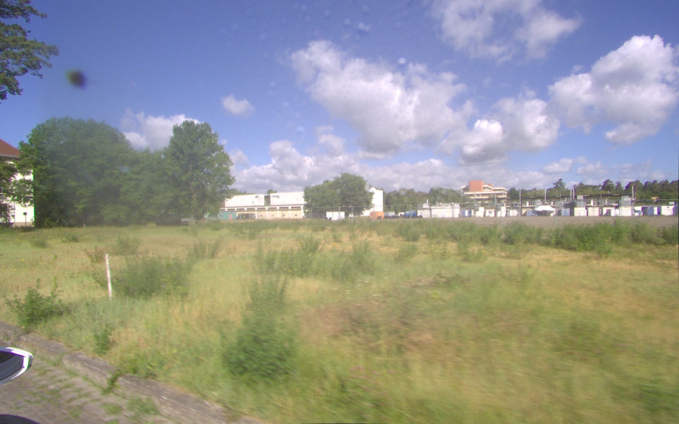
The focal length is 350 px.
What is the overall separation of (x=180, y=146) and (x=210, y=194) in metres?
5.71

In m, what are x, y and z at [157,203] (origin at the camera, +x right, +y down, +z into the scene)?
(-21.80, -1.72, 41.56)

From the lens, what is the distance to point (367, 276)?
7.72 m

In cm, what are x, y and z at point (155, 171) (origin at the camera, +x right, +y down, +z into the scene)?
(-2501, -616, 4697)

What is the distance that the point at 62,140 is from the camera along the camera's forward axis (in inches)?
2116

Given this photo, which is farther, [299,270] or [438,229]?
[438,229]

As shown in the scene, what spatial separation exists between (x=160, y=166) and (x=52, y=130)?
30933 mm

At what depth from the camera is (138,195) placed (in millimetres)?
41572

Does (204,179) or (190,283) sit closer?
(190,283)

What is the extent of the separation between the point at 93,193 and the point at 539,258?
4872 cm

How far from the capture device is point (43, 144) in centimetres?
5374

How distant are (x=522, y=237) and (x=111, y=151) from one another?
4772 cm

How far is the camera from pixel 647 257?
9708 mm

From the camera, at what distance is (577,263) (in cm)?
910

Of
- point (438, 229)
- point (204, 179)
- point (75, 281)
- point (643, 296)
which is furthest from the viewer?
point (204, 179)

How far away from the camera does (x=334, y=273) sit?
768 centimetres

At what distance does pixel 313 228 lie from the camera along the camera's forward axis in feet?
84.2

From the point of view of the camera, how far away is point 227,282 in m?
7.19

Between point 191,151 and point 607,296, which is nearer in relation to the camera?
point 607,296

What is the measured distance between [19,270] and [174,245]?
8.29 metres

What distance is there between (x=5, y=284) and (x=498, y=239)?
14386 millimetres

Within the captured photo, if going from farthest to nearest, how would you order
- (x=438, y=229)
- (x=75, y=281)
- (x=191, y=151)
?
1. (x=191, y=151)
2. (x=438, y=229)
3. (x=75, y=281)

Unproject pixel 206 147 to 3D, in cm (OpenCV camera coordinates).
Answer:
(-1556, -795, 4047)
